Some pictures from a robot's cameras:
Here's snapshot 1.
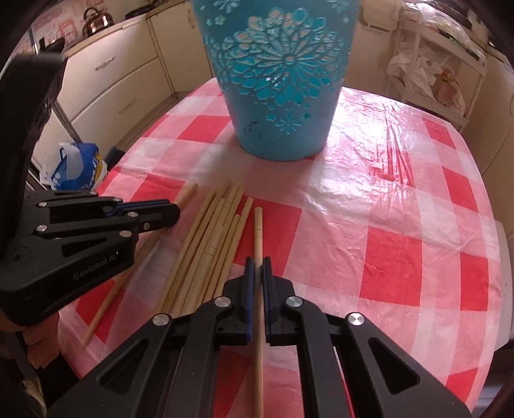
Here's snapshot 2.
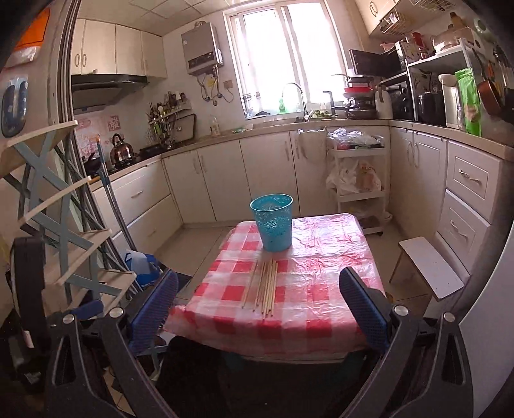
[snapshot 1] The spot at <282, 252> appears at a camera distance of 13.7 cm.
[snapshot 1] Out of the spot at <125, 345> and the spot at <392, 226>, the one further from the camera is the spot at <392, 226>.
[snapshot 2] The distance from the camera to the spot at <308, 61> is 147.2 cm.
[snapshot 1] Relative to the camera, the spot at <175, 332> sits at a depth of 6.3 cm.
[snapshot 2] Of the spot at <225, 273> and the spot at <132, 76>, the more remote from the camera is the spot at <132, 76>.
